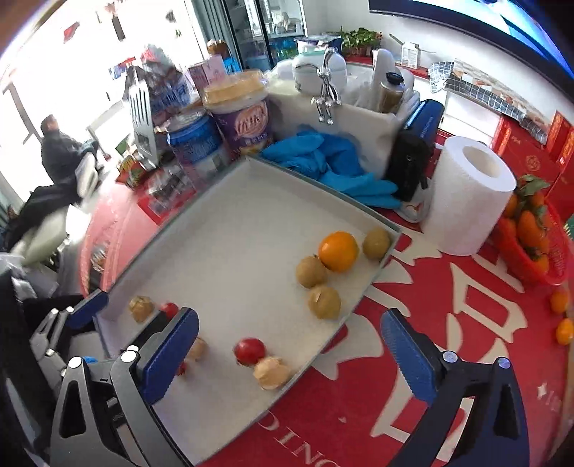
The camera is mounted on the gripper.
1. Were the paper roll and the brown round fruit at pixel (323, 302) swapped, would the camera then see the brown round fruit at pixel (323, 302) to the left or right of the paper roll?
right
2. Nudge the paper roll a little rightward in the picture: are the orange at pixel (337, 248) and the paper roll then further apart or closer together?
further apart
3. Counting pixel rows from the top of the image, which of the brown round fruit at pixel (323, 302) or the paper roll has the higher row index?
the brown round fruit
